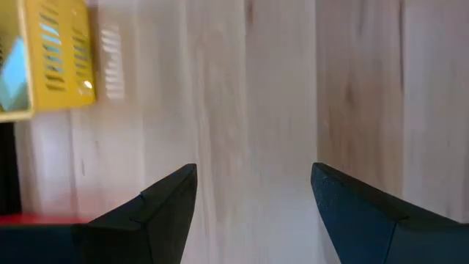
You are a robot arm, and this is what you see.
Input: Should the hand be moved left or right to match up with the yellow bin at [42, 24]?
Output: Left, that's it.
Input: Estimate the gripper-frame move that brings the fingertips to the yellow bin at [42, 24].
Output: Move the gripper 5.8 in left, 2.8 in up and 3.4 in forward.
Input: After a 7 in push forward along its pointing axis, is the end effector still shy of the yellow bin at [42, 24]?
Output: no
